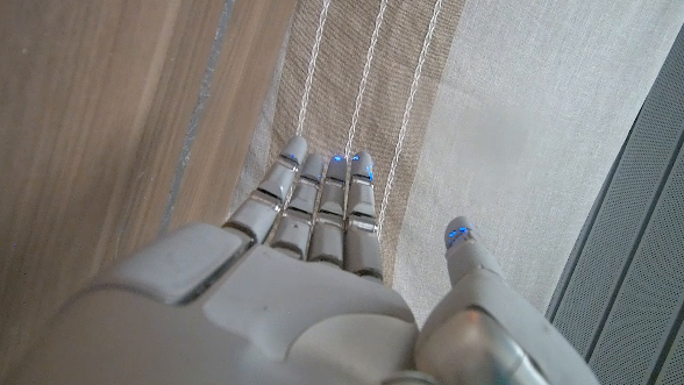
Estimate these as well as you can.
Ranking point column 239, row 71 and point column 636, row 154 by distance from the camera, which comes out farther? Return JSON. Answer: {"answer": "point column 636, row 154"}
I need to know if point column 399, row 97 is closer than 100 cm to the camera. Return JSON. Answer: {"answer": true}
Please estimate how far point column 399, row 97 lies from point column 460, row 29. Report lengths in cm. Return JSON. Answer: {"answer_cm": 17.5}
Can you estimate how far point column 561, row 28 is from point column 301, row 5? Report lengths in cm. Return JSON. Answer: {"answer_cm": 55.0}
Say which is more distant from the camera: point column 648, row 137 or point column 460, row 29. Return JSON. Answer: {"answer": "point column 648, row 137"}
